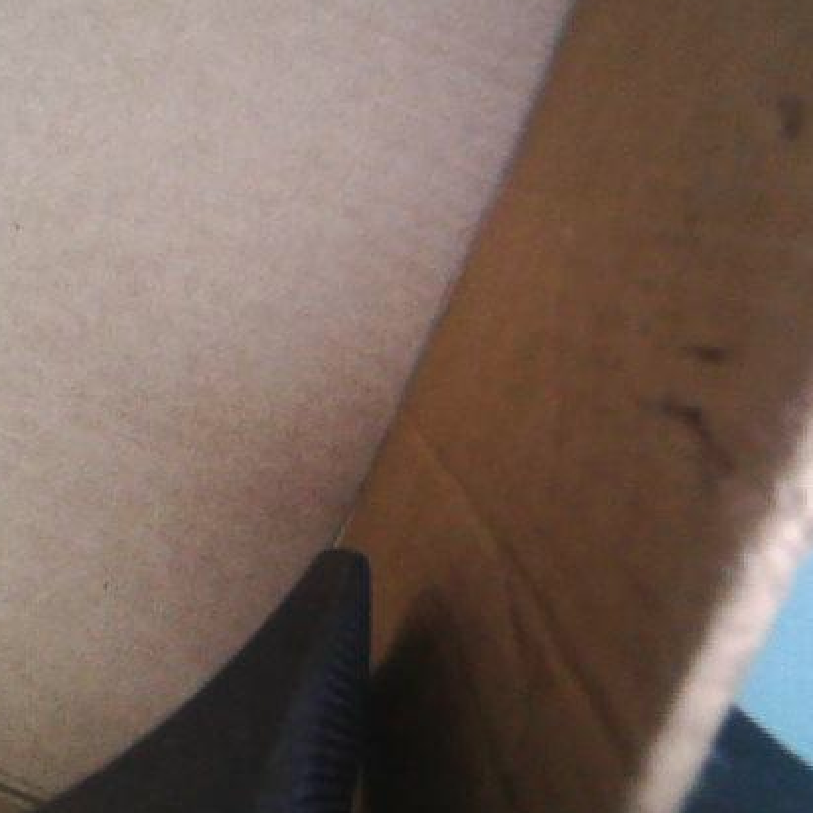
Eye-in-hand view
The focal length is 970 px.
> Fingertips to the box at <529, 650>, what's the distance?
about 4cm
